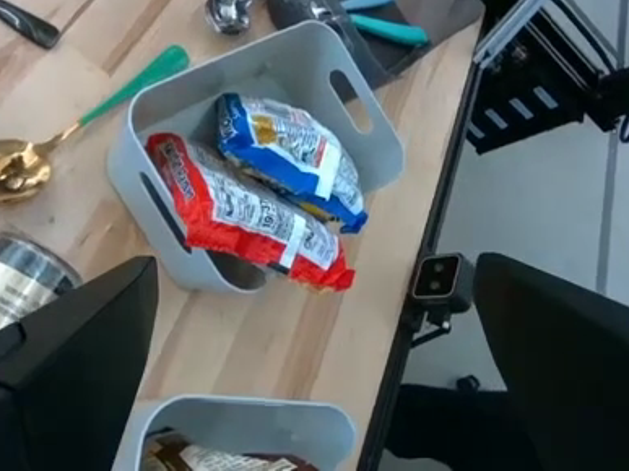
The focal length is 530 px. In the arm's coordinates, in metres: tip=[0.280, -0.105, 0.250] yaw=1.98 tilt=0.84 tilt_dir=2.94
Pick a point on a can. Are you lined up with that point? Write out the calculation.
Can: pixel (17, 276)
Where the gripper would land, going straight down: (56, 325)
Offset right in the image ≈ -0.033 m
Offset up in the image ≈ 0.021 m
Image right, in the arm's axes = (cos(yaw), sin(yaw)) = (cos(1.98), sin(1.98)) = (-0.398, 0.917)
Image up, in the arm's axes = (-sin(yaw), cos(yaw)) = (-0.917, -0.398)
Move = offset right × image right + offset up × image up = -0.033 × (-0.398, 0.917) + 0.021 × (-0.917, -0.398) = (-0.006, -0.039) m
Goal = tip + move = (0.280, -0.105) + (-0.006, -0.039) = (0.274, -0.144) m
Distance to move = √((-0.006)² + (-0.039)²) = 0.039 m
Lined up (within 0.02 m)? 0.039 ≥ 0.02, so no
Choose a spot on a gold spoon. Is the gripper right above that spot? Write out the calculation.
Gold spoon: pixel (7, 171)
Where the gripper would land, going straight down: (56, 325)
Offset right in the image ≈ -0.043 m
Offset up in the image ≈ 0.085 m
Image right, in the arm's axes = (cos(yaw), sin(yaw)) = (cos(1.98), sin(1.98)) = (-0.398, 0.917)
Image up, in the arm's axes = (-sin(yaw), cos(yaw)) = (-0.917, -0.398)
Move = offset right × image right + offset up × image up = -0.043 × (-0.398, 0.917) + 0.085 × (-0.917, -0.398) = (-0.061, -0.073) m
Goal = tip + move = (0.280, -0.105) + (-0.061, -0.073) = (0.219, -0.178) m
Distance to move = √((-0.061)² + (-0.073)²) = 0.095 m
Lined up (within 0.02 m)? 0.095 ≥ 0.02, so no
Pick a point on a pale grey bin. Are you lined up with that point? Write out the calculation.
Pale grey bin: pixel (285, 67)
Where the gripper would land, going straight down: (56, 325)
Offset right in the image ≈ 0.152 m
Offset up in the image ≈ 0.209 m
Image right, in the arm's axes = (cos(yaw), sin(yaw)) = (cos(1.98), sin(1.98)) = (-0.398, 0.917)
Image up, in the arm's axes = (-sin(yaw), cos(yaw)) = (-0.917, -0.398)
Move = offset right × image right + offset up × image up = 0.152 × (-0.398, 0.917) + 0.209 × (-0.917, -0.398) = (-0.252, 0.056) m
Goal = tip + move = (0.280, -0.105) + (-0.252, 0.056) = (0.028, -0.049) m
Distance to move = √((-0.252)² + 0.056²) = 0.258 m
Lined up (within 0.02 m)? 0.258 ≥ 0.02, so no
